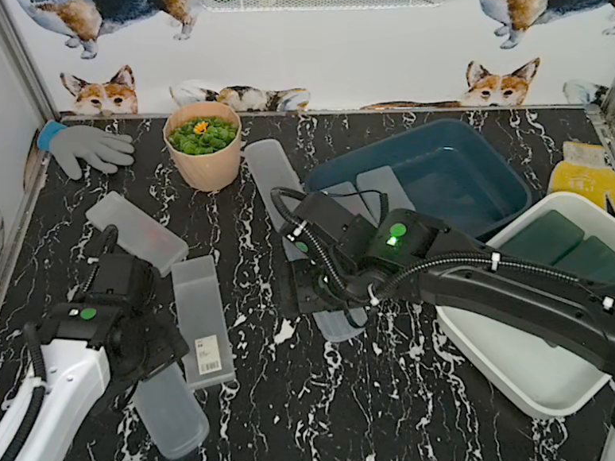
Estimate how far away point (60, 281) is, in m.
0.998
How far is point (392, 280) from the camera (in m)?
0.552
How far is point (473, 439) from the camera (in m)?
0.832
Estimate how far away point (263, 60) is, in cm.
119.6
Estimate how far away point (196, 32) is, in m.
1.145
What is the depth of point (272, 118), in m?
1.240
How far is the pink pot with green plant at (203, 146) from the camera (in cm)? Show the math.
Physical size ≈ 16.3 cm
Opposite edges: (203, 102), (203, 190)
Size in pixels = 190 − 102 = 88 px
Focal length ≈ 590 px
Distance from the camera = focal length × physical size / size in pixels = 590 × 16.3 / 88 = 109.3 cm
